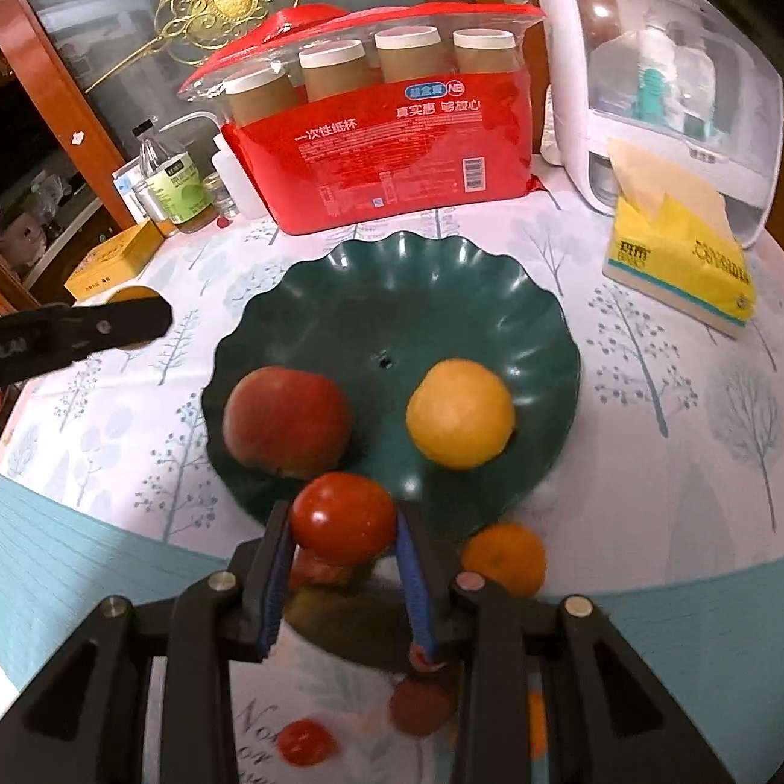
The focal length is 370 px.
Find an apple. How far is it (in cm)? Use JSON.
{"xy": [286, 423], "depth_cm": 16.9}
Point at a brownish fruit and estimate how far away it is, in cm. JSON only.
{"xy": [418, 703], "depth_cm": 11.7}
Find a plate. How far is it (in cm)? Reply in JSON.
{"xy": [403, 290], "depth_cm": 26.4}
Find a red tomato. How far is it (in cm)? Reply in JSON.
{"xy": [343, 519], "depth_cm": 10.3}
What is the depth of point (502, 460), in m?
0.174
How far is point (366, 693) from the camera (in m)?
0.146
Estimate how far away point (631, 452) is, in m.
0.163
